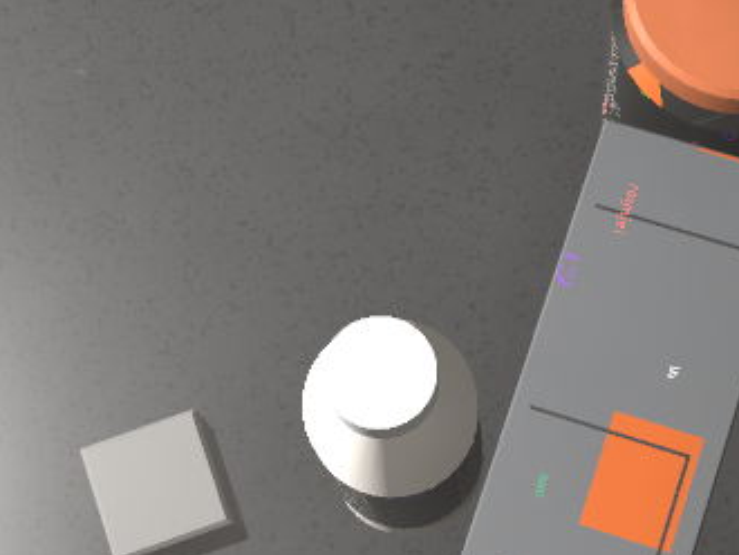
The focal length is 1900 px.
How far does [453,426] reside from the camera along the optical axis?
1.691ft

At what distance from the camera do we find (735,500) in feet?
1.972

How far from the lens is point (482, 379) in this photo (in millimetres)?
618

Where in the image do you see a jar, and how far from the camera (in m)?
(737, 21), 0.516 m

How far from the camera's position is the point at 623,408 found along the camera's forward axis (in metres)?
0.522

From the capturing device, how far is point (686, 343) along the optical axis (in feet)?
1.725

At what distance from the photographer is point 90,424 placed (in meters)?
0.625

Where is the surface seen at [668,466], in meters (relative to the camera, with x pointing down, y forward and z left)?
(0.052, 0.517, -0.082)

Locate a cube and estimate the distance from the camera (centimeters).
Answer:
(164, 493), 57.8 centimeters

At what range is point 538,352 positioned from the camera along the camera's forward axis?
52.8 cm

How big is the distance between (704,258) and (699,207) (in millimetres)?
15

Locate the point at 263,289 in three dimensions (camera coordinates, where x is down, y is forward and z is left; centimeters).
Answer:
(0.4, 63.2, 3.5)

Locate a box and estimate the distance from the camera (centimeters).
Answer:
(619, 430), 52.1 centimeters

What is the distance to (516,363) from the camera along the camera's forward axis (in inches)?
24.36
